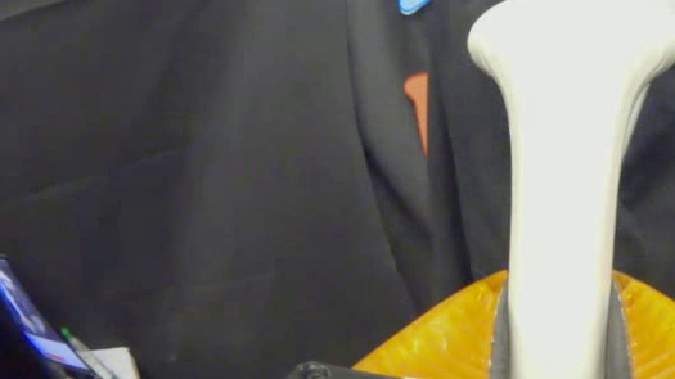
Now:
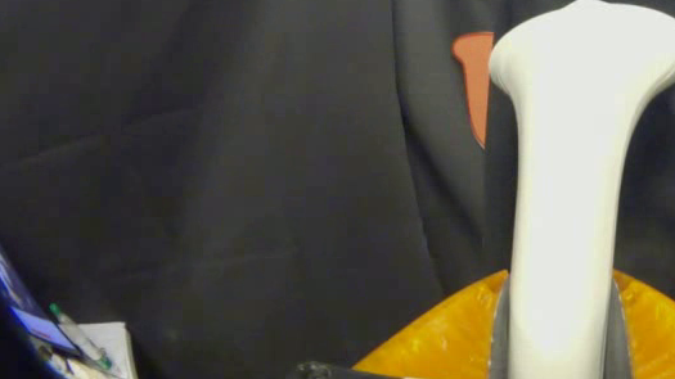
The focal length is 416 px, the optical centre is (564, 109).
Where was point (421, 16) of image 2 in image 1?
[374, 58]
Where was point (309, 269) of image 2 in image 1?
[291, 288]
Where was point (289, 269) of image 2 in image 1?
[274, 288]
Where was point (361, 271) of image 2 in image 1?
[338, 289]
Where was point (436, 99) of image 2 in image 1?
[392, 133]
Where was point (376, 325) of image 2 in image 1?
[360, 336]
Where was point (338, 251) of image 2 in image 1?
[316, 271]
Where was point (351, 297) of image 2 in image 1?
[331, 313]
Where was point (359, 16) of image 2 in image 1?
[320, 60]
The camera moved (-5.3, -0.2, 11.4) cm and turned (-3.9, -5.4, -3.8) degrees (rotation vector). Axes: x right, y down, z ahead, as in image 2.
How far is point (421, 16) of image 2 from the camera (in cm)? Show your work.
Match in image 1: (374, 58)
Lens distortion: too large to triangulate
Depth: about 82.4 cm
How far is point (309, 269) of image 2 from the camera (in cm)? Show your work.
Match in image 1: (291, 288)
Lens distortion: too large to triangulate
Depth: about 66.7 cm
